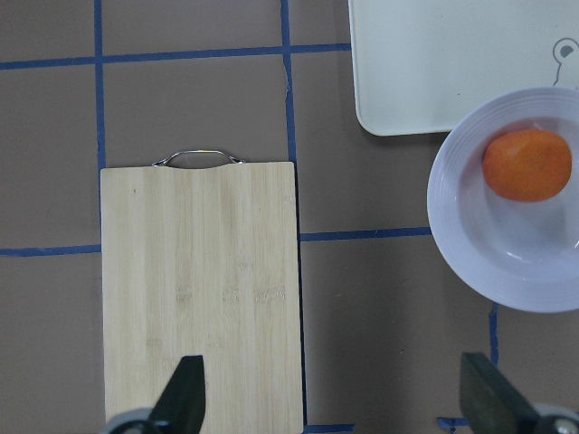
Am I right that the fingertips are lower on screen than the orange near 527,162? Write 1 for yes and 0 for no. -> 1
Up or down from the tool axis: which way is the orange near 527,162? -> up
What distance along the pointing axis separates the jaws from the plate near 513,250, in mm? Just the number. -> 332
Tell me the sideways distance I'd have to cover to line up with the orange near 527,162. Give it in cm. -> 22.3 right
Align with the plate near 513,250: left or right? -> right
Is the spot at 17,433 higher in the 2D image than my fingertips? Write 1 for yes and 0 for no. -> 0
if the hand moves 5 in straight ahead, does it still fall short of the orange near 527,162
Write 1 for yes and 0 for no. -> 1
